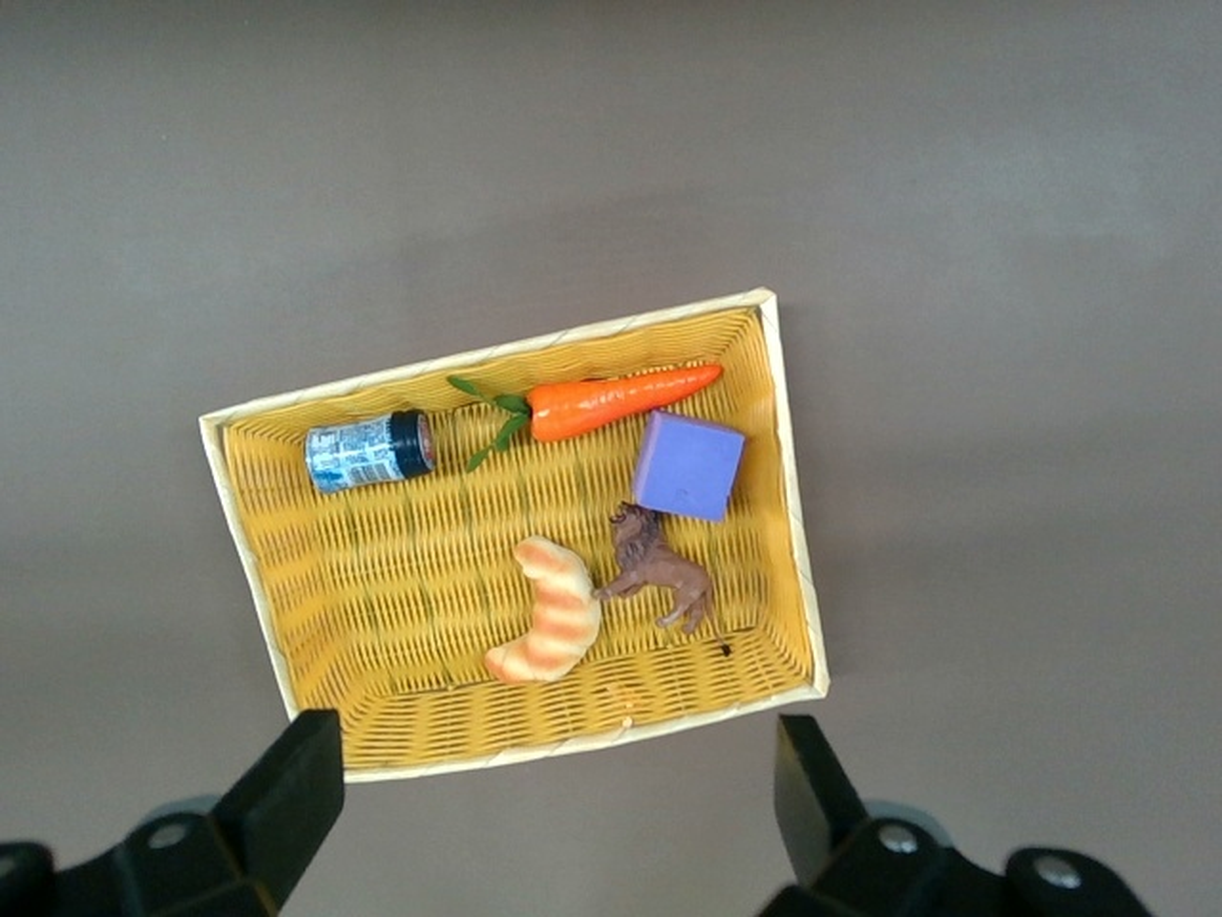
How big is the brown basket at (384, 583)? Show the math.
Actual size ≈ 38.7 cm
Edges: (258, 612), (796, 491)
Size in pixels = sqrt((796 - 258)^2 + (612 - 491)^2) = 551 px
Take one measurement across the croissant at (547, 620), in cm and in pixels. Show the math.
Actual size ≈ 10.7 cm
Edges: (531, 681), (567, 548)
Size in pixels = sqrt((567 - 531)^2 + (681 - 548)^2) = 138 px
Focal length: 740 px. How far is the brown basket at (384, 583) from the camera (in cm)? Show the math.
Distance from the camera = focal length * actual size / size in pixels = 740 * 38.7 / 551 = 52.0 cm
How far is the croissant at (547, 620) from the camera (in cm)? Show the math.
Distance from the camera = focal length * actual size / size in pixels = 740 * 10.7 / 138 = 57.4 cm
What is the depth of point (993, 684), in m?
0.59
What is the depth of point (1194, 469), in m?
0.57
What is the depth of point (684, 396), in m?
0.54
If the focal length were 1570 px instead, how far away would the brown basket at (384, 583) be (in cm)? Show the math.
Distance from the camera = focal length * actual size / size in pixels = 1570 * 38.7 / 551 = 110.3 cm
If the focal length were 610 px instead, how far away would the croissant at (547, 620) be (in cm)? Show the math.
Distance from the camera = focal length * actual size / size in pixels = 610 * 10.7 / 138 = 47.3 cm
